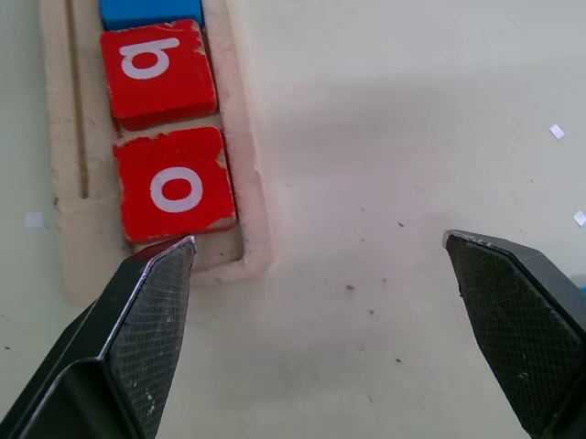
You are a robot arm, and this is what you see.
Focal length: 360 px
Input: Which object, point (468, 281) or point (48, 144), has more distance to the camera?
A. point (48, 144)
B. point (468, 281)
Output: A. point (48, 144)
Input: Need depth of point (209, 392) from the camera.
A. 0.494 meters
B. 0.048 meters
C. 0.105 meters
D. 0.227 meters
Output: C. 0.105 meters
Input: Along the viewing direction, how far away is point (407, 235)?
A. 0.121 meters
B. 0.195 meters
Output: A. 0.121 meters
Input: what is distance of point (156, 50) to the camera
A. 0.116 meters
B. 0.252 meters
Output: A. 0.116 meters
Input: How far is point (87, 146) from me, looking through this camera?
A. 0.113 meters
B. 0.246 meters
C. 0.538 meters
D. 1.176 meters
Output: A. 0.113 meters
